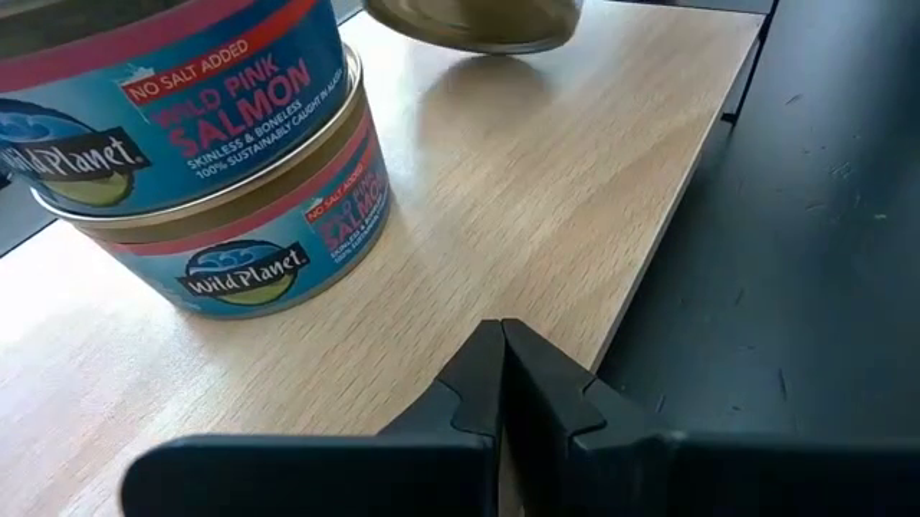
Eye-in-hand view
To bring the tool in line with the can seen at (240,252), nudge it left.
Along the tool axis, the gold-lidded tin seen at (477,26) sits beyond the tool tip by 13 cm.
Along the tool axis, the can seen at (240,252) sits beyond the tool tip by 4 cm.
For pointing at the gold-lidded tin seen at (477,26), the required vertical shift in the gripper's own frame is up.
